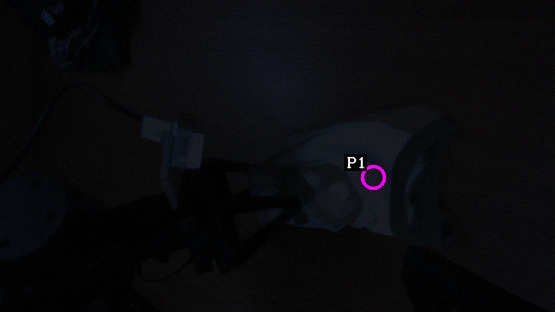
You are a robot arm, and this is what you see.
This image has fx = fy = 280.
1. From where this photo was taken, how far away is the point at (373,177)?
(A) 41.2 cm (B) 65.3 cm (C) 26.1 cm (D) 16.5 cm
(C) 26.1 cm
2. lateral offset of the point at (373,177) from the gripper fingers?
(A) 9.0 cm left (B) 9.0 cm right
(B) 9.0 cm right
